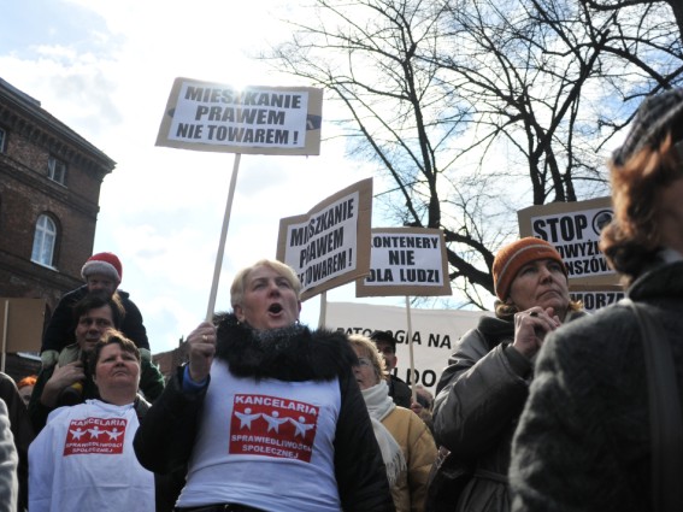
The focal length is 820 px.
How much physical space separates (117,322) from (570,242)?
3871 millimetres

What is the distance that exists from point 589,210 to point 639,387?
5989 millimetres

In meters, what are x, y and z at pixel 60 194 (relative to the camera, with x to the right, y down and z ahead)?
(-10.26, -2.25, 29.76)

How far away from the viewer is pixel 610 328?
1.10 m

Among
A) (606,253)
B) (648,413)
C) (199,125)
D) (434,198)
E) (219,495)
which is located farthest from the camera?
(434,198)

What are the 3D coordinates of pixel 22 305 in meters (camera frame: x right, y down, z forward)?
(-2.90, 0.45, 7.38)

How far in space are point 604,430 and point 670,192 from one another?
0.39 meters

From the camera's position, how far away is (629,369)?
106 cm

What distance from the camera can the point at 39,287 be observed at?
2807 centimetres

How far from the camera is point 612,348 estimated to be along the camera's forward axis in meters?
1.08

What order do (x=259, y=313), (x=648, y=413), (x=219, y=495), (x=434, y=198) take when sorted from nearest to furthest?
(x=648, y=413), (x=219, y=495), (x=259, y=313), (x=434, y=198)

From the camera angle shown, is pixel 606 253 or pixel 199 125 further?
pixel 199 125

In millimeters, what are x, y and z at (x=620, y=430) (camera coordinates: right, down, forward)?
(357, 223, 1042)

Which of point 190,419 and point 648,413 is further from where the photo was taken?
point 190,419

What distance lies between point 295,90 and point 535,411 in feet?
15.9

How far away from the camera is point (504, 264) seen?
2946 mm

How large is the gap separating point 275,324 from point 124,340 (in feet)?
4.04

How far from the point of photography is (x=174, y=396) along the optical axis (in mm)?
2653

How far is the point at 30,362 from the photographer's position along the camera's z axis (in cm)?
2628

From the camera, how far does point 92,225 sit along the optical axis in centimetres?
3131

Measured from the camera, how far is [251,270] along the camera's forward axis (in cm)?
330

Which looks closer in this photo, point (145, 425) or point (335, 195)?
point (145, 425)

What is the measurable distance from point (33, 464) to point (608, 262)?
305 cm
